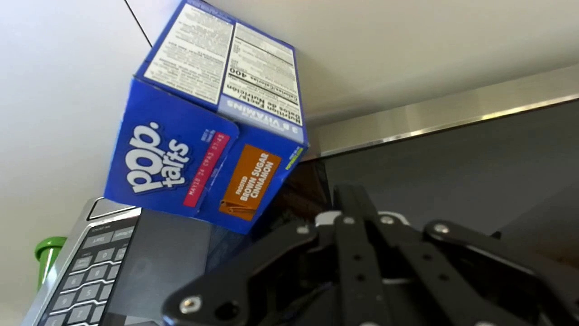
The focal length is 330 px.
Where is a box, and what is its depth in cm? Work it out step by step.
Pixel: (211, 139)
Edge pixels: (129, 93), (307, 140)
Size in pixels = sqrt((307 - 129)**2 + (140 - 93)**2) = 184 px
Real size ~ 9.4 cm
Distance = focal length * real size / size in pixels = 330 * 9.4 / 184 = 16.9 cm
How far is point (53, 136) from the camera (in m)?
0.336
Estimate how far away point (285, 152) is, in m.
0.191
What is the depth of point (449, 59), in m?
0.318
